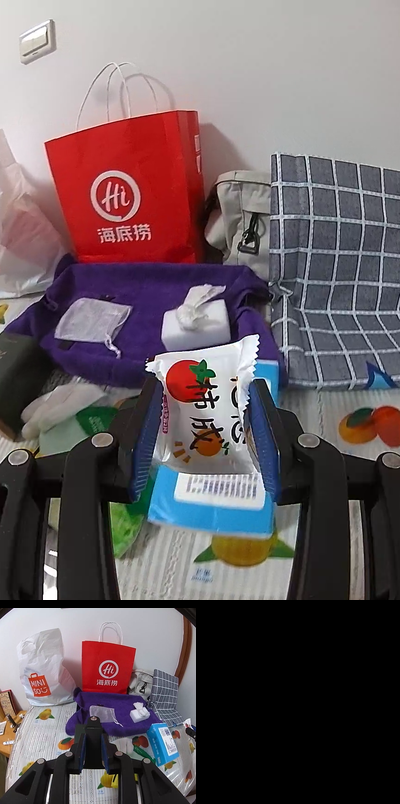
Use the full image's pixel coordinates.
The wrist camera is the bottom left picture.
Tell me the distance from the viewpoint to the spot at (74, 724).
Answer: around 29.2 centimeters
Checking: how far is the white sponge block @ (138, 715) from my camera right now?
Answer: around 35.9 centimeters
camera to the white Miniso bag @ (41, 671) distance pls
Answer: around 25.7 centimeters
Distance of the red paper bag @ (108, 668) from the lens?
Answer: around 37.2 centimeters
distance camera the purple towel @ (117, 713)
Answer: around 39.7 centimeters
